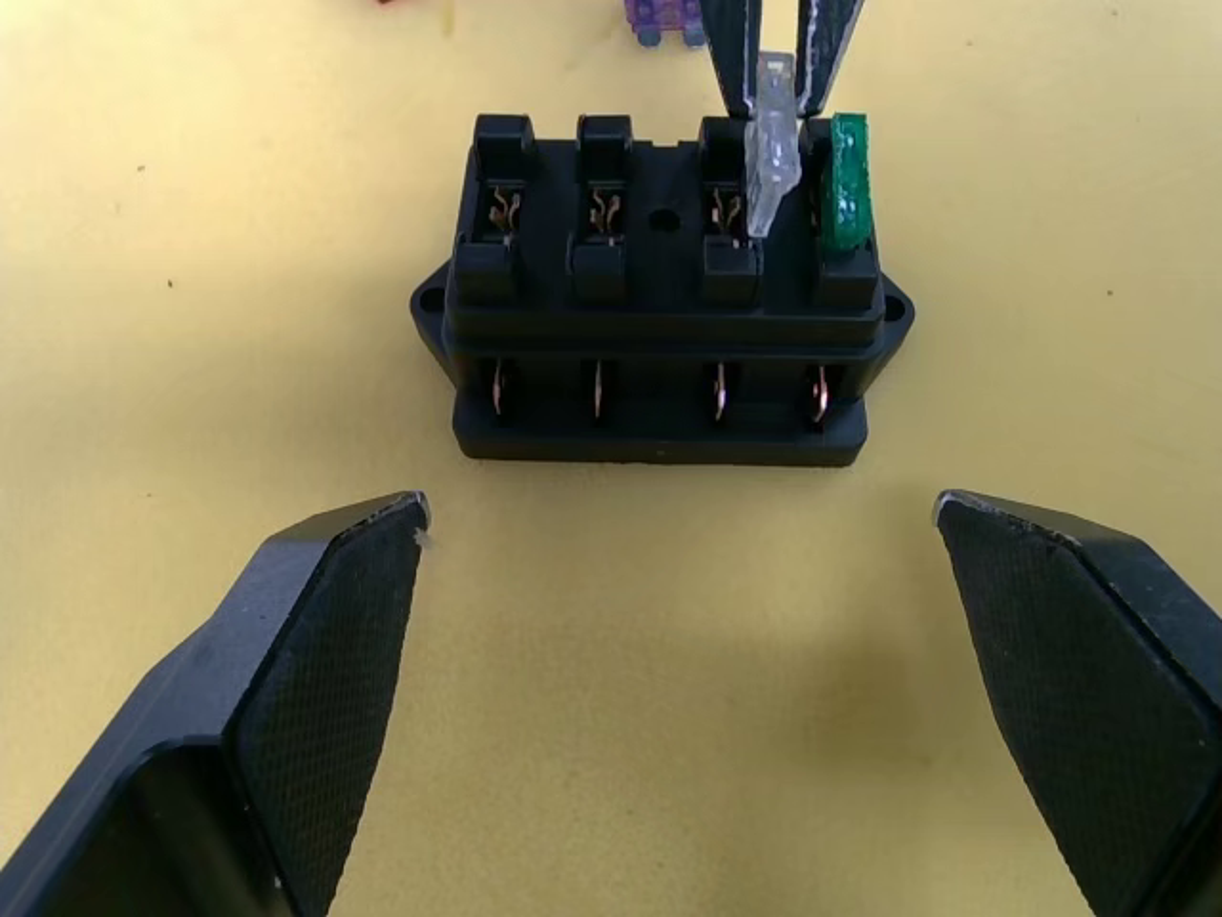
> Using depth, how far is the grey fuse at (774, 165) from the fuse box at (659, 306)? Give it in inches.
0.9 in.
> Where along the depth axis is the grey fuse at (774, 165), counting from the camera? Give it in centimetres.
8.9 cm.
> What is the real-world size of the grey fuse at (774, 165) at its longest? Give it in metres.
0.020 m.
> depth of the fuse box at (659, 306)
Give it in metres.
0.100 m.
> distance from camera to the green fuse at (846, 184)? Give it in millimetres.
95 mm.
